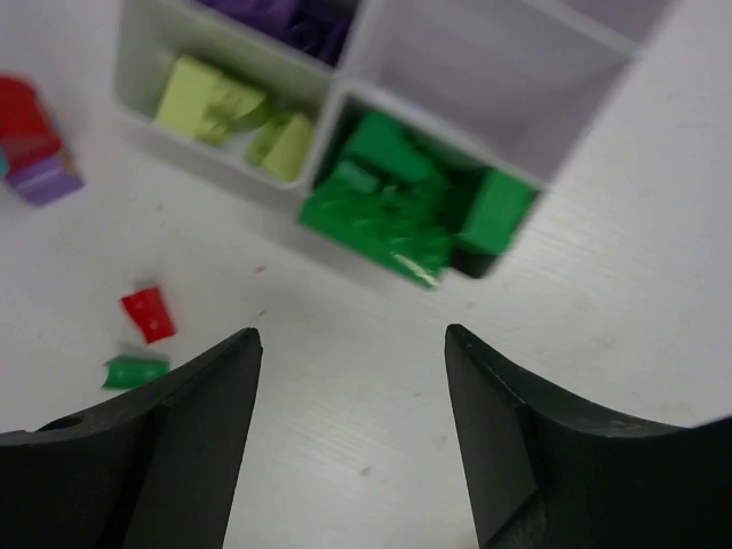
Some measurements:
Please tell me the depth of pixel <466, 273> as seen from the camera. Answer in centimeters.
20.5 centimeters

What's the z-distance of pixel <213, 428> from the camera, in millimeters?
102 millimeters

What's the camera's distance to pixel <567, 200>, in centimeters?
27.3 centimeters

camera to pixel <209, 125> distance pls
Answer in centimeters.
20.7 centimeters

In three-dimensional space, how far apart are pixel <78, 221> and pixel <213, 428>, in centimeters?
22.9 centimeters

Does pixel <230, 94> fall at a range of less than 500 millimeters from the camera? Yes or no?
yes

